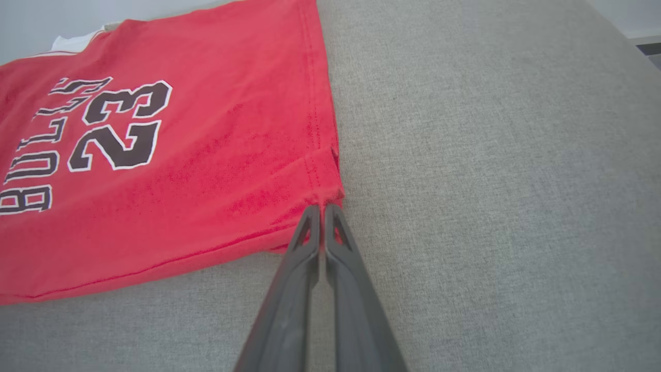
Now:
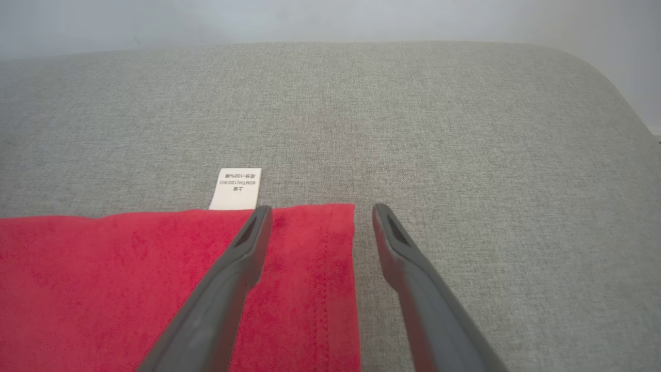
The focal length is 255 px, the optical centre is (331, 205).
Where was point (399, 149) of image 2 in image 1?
[369, 14]
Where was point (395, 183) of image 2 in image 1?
[367, 30]
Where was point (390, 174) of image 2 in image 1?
[363, 26]
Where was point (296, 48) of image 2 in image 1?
out of view
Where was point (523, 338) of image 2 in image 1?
[452, 84]
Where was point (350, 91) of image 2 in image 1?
out of view
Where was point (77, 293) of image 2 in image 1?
[182, 109]
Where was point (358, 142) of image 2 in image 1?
[341, 15]
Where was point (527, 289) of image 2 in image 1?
[455, 64]
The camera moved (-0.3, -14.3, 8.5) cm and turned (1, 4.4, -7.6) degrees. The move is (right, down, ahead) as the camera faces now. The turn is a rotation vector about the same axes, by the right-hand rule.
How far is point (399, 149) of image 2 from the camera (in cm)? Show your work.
Same point in image 1: (369, 14)
Lens distortion: small
Corrected for the turn = (369, 14) rotated by (-1, -4.4, 7.6) degrees = (373, 28)
Disparity in y = 28 - 149 = -121 px
Pixels from centre = 28 - 205 = -177 px
Depth = (focal length · move down - pixels from centre · move ahead) / disparity = (255 · (-14.3) - (-177) · 8.5) / (-121) = (-3646.5 - (-1504.5)) / (-121) = -2142 / (-121) = 17.7 cm
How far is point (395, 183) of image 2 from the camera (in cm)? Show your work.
Same point in image 1: (367, 30)
Lens distortion: small
Corrected for the turn = (367, 30) rotated by (-1, -4.4, 7.6) degrees = (369, 43)
Disparity in y = 43 - 183 = -140 px
Pixels from centre = 43 - 205 = -162 px
Depth = (focal length · move down - pixels from centre · move ahead) / disparity = (255 · (-14.3) - (-162) · 8.5) / (-140) = (-3646.5 - (-1377)) / (-140) = -2269.5 / (-140) = 16.2 cm
